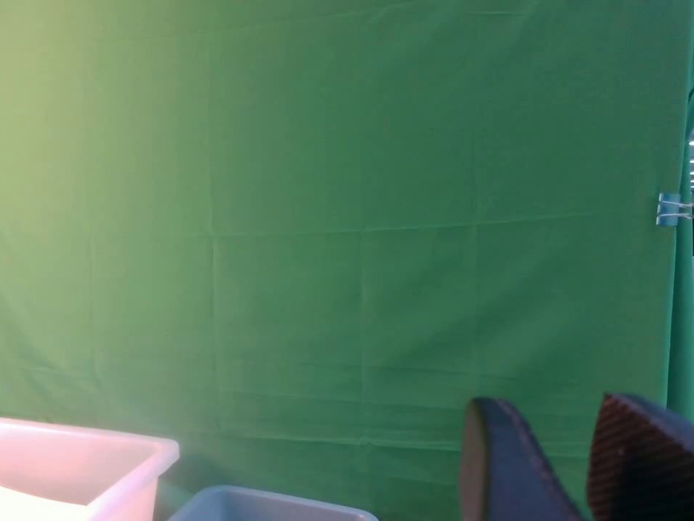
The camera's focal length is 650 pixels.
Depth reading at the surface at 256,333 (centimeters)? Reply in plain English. Seen from the camera, the surface at 256,333 lies at a depth of 79.1cm.
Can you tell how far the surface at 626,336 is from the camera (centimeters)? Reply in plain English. Relative to the camera, the surface at 626,336 sits at a depth of 67.7cm.
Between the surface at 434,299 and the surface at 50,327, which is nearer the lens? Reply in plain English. From the camera's viewpoint, the closer of the surface at 50,327 and the surface at 434,299 is the surface at 434,299.
